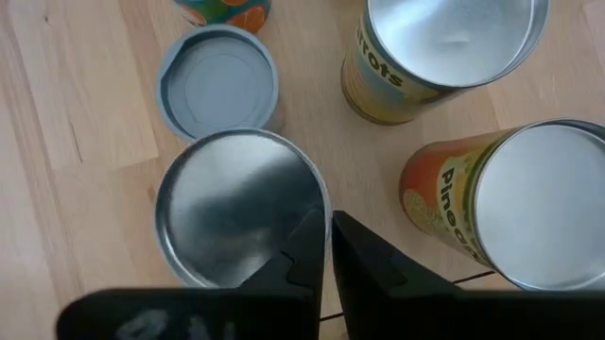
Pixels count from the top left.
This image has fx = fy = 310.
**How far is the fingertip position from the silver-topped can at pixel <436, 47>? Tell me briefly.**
8.0cm from the fingertips.

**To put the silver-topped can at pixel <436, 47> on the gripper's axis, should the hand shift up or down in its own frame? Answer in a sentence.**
Go up.

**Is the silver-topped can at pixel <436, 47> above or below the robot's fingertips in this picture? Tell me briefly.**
The silver-topped can at pixel <436, 47> appears above the robot's fingertips in the picture.

